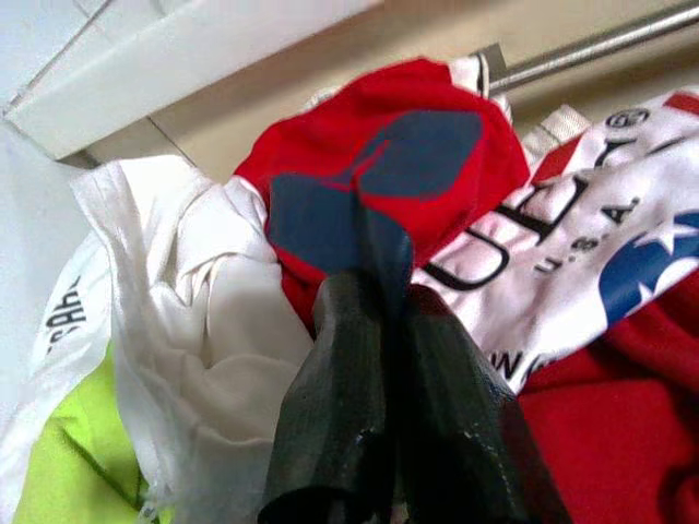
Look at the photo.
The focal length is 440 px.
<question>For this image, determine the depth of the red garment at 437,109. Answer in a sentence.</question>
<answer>The camera is 0.186 metres from the red garment at 437,109.</answer>
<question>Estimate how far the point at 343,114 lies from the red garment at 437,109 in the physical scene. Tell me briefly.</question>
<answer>~0.047 metres</answer>
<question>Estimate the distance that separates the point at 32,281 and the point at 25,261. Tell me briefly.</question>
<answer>~0.012 metres</answer>
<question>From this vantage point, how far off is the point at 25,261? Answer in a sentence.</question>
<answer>Its depth is about 0.242 metres.</answer>
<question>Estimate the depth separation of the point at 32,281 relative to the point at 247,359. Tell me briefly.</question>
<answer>0.111 metres behind.</answer>
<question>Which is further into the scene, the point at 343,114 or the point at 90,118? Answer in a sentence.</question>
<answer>That would be the point at 90,118.</answer>
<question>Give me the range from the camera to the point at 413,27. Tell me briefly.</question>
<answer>0.216 metres from the camera.</answer>
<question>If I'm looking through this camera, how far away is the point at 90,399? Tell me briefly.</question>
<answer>Looks like 0.147 metres.</answer>
